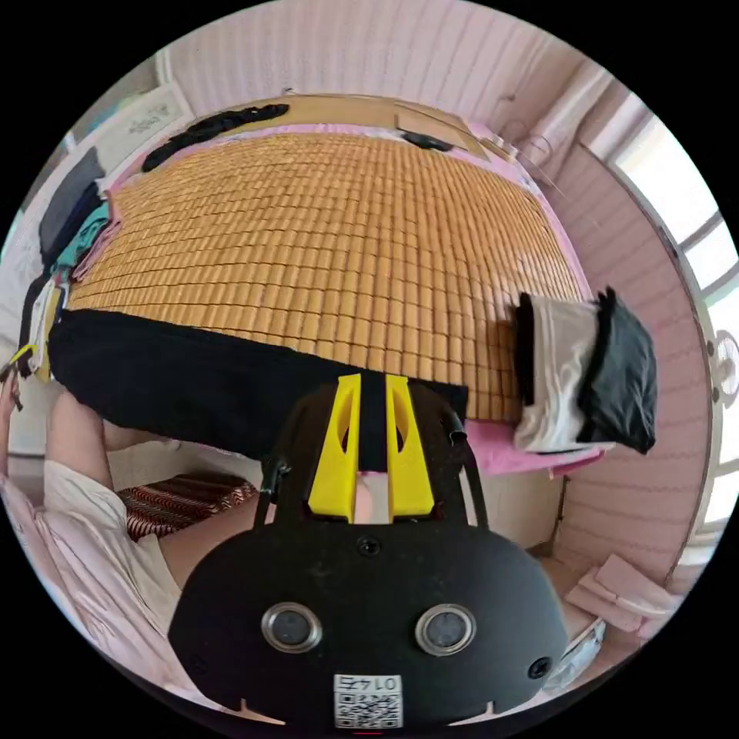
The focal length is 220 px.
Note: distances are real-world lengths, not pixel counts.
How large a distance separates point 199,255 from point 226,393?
0.292 meters

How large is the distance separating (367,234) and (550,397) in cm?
39.9

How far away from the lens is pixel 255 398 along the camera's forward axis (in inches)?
10.66

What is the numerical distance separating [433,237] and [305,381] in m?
0.363

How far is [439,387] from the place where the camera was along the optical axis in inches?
11.99

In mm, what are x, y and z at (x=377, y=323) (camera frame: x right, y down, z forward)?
(15, -76, 313)

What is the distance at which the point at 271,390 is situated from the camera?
276 mm

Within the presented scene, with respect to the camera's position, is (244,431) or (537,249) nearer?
(244,431)

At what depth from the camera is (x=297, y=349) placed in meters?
0.292

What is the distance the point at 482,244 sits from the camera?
38.1cm

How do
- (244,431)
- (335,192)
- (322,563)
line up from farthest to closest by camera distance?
(335,192) > (244,431) > (322,563)

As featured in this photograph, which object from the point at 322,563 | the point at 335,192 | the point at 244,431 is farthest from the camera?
the point at 335,192

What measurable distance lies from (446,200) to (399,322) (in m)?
0.380

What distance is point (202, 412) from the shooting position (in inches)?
10.09

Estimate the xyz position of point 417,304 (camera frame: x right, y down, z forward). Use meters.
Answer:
(0.081, -0.114, 0.331)

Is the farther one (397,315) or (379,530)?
(397,315)

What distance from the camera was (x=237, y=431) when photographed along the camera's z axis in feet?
0.858

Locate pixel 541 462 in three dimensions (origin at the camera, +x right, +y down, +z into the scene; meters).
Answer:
(0.350, 0.174, 0.329)

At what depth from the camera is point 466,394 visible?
30.6cm

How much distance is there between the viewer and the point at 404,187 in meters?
0.396

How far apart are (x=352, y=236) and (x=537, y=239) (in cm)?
55.0

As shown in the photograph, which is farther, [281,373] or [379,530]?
[281,373]

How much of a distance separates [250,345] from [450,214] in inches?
19.38
